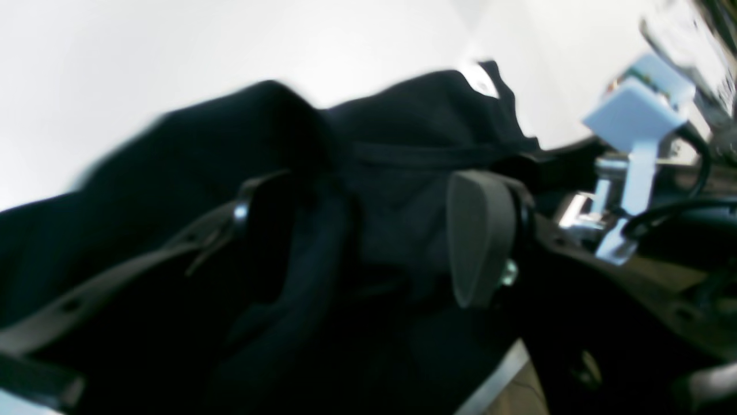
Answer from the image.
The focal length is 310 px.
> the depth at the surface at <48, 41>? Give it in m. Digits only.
0.165
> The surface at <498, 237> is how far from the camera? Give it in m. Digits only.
0.078
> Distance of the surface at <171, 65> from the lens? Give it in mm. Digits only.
186
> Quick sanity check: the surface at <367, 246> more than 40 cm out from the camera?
nope
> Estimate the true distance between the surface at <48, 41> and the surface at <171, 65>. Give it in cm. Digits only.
5.9
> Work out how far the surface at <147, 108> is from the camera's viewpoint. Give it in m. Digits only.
0.174
